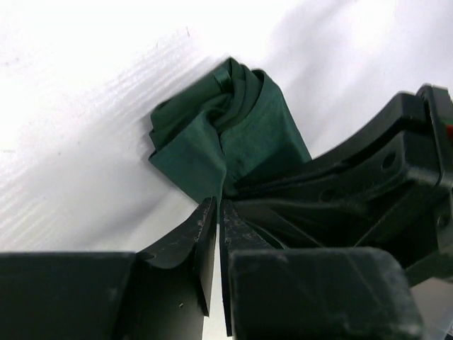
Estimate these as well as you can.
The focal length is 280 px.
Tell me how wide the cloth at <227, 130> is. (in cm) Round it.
9 cm
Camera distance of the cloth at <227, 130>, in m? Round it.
It's 0.17 m away.
